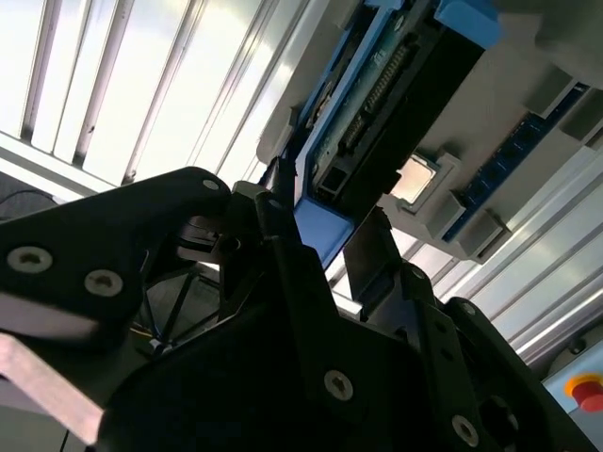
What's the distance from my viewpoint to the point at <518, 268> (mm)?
I'd estimate 339 millimetres.
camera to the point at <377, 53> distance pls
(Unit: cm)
Maybe 13.1 centimetres.
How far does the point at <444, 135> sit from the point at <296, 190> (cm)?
Around 17.4 centimetres, point to point.
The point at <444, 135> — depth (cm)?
Roughly 26.7 centimetres from the viewpoint.
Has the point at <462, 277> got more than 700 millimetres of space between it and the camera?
No.
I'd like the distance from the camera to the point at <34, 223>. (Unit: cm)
6.9 centimetres from the camera.
